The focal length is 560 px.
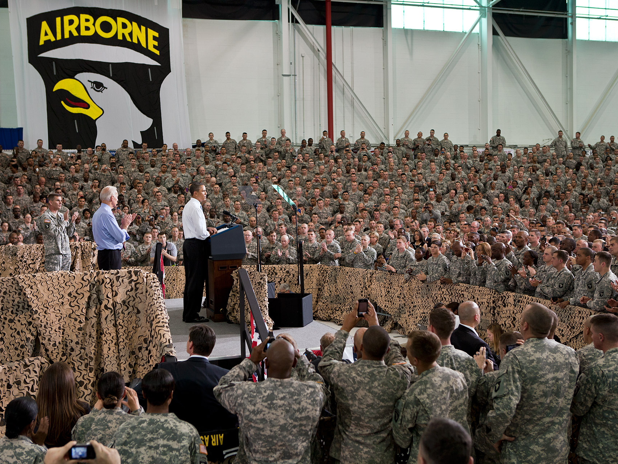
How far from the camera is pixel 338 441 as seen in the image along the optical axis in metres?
3.05

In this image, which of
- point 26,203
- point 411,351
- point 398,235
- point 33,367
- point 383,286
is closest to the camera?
point 411,351

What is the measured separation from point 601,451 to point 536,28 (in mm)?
21641

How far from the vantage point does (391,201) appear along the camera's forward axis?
569 inches

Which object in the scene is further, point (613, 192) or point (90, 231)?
point (613, 192)

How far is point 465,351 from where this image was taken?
13.4 feet

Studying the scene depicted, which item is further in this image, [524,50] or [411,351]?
[524,50]

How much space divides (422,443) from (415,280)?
20.9 ft

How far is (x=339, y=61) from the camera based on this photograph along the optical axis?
792 inches

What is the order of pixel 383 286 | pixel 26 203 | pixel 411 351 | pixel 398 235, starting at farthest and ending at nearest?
pixel 26 203 > pixel 398 235 > pixel 383 286 > pixel 411 351

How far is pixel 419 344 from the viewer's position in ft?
9.40

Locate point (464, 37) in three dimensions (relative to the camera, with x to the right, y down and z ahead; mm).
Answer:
(5849, -7314, 21166)

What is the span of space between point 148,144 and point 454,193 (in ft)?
29.9

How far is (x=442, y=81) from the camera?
69.7 feet

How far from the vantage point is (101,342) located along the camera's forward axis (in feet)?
13.8

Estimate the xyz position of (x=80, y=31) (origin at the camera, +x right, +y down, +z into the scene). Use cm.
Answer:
(-674, -592, 1660)

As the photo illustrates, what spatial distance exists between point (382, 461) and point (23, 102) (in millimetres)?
16159

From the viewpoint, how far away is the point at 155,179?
13994 mm

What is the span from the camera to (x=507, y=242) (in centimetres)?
818

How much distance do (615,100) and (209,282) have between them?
71.0 ft

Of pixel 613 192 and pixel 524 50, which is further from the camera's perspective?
pixel 524 50

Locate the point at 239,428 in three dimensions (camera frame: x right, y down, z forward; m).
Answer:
(-0.37, 1.05, 3.01)

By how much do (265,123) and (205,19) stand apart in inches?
155
